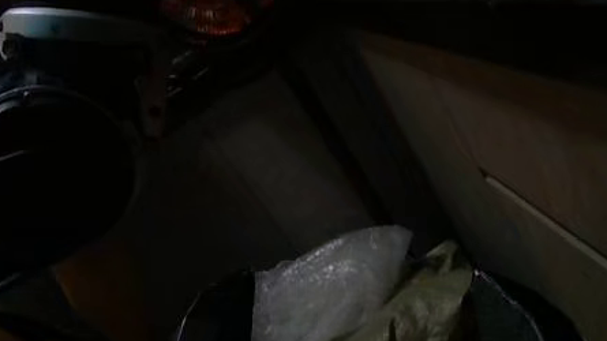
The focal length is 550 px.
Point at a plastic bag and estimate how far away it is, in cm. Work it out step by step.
Location: (313, 299)
Edges: (311, 251), (348, 333)
Apparent size = sqrt((348 - 311)^2 + (333 - 251)^2) = 90 px
Real size ≈ 16.2 cm
Distance = focal length * real size / apparent size = 550 * 16.2 / 90 = 99.0 cm
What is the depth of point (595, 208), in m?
0.37
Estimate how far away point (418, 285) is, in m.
0.89
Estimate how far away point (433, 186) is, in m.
1.00
